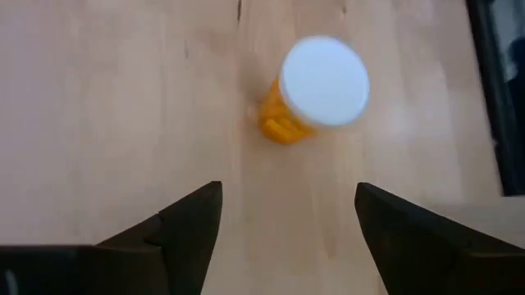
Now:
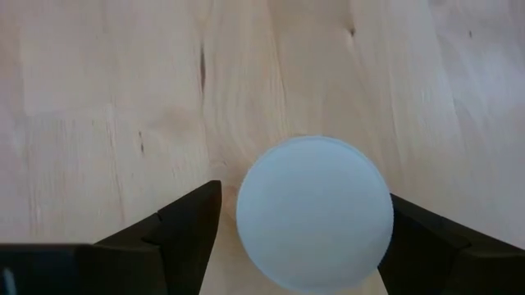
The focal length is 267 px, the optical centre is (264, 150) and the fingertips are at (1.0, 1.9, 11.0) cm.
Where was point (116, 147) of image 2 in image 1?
[165, 48]
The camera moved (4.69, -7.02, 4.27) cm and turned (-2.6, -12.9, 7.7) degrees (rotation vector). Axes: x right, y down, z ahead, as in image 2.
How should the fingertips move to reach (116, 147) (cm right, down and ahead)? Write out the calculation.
Match in image 1: (165, 48)
Lens distortion: small
With the camera's turn undone = (165, 48) rotated by (2.6, 12.9, -7.7) degrees = (215, 50)
Shift in x = 215 - 116 = 99 px
Pixels from centre = 215 - 264 = -49 px
Depth = (focal length · move right - pixels from centre · move ahead) / shift = (267 · 4.69 - (-49) · 4.27) / 99 = (1252.23 - (-209.23)) / 99 = 1461.46 / 99 = 14.8 cm
Right of the camera = (x - centre x) · depth / focal length = (116 - 264) · 14.8 / 267 = -8.2 cm
Down from the camera = (y - centre y) · depth / focal length = (147 - 150) · 14.8 / 267 = -0.2 cm
Offset = (right, down, depth) - fingertips = (-8.2, -0.2, 14.8) - (1.0, 1.9, 11.0) = (-9.2, -2.1, 3.8) cm
Is that point where the fingertips would close? no
